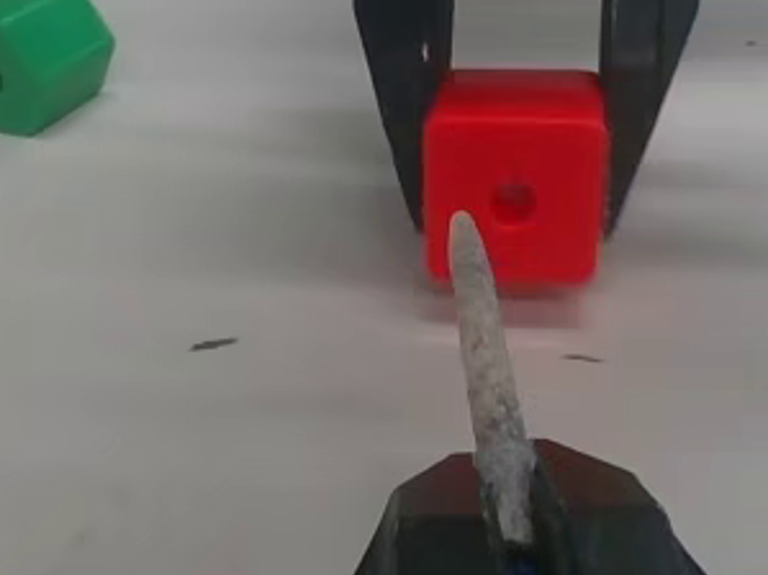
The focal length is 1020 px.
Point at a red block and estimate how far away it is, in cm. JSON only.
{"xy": [517, 175], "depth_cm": 16.2}
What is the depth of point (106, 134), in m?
0.243
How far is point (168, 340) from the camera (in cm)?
17.7
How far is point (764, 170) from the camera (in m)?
0.220
